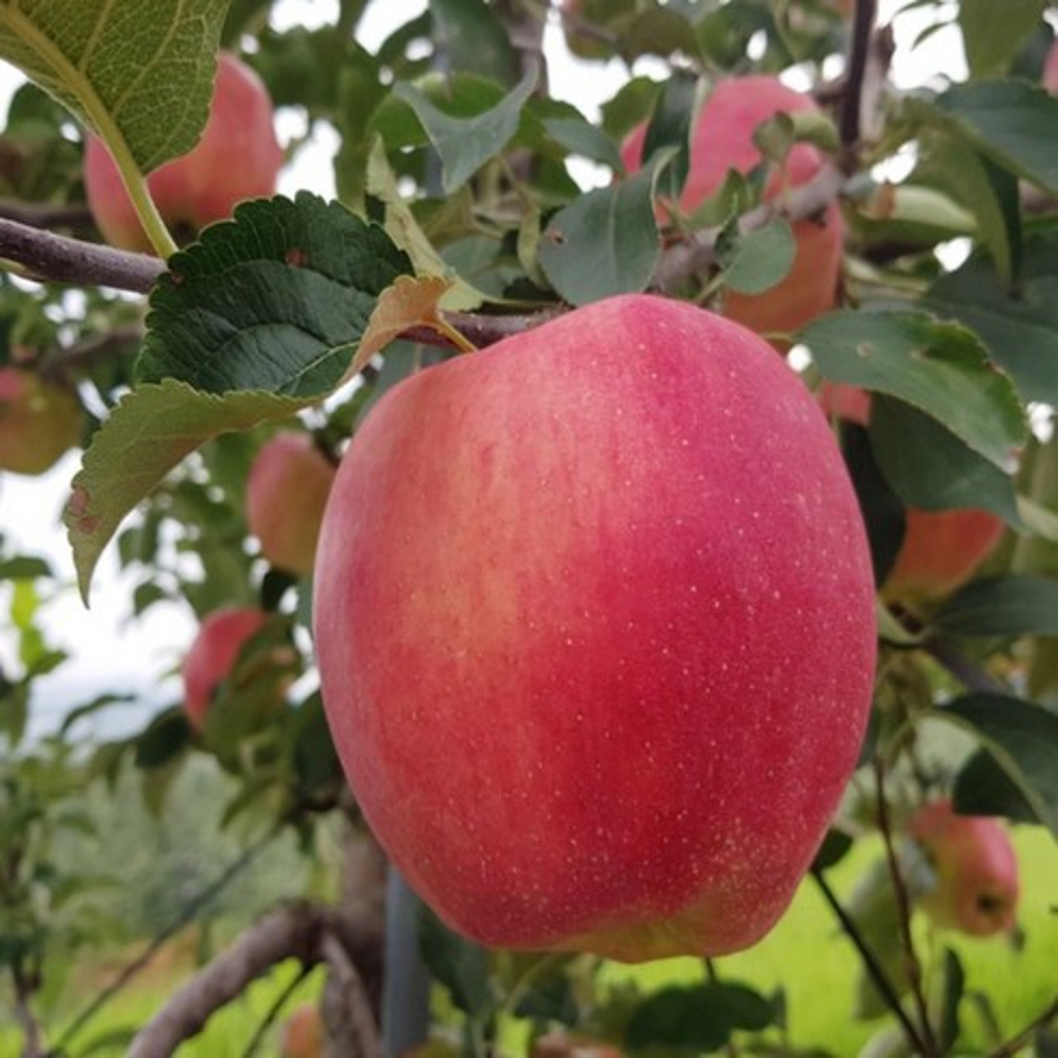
### Depth to the surface at [248, 299], please. Use a full sentence.
Relative to the camera, the surface at [248, 299] sits at a depth of 27.0 cm.

### Depth reading at the surface at [534, 732]? Use a full sentence.
From where the picture was taken, the surface at [534, 732] is about 27.7 cm away.

### how far is it the red apple located at [598, 631] to the large green leaf located at [235, 349]
Use a full sentence.
Between the red apple located at [598, 631] and the large green leaf located at [235, 349], the distance is 6.0 cm.

### the depth at the red apple located at [598, 631]? Use a full sentence.
The camera sees the red apple located at [598, 631] at a depth of 27.4 cm.

### need distance the surface at [269, 304] to the surface at [248, 299]
Reply in plain English.
Straight-line distance, the surface at [269, 304] to the surface at [248, 299]: 0.3 cm.

### I'd like the distance from the camera to the large green leaf located at [235, 349]. Use a full sentence.
From where the picture was taken, the large green leaf located at [235, 349] is about 26.8 cm away.

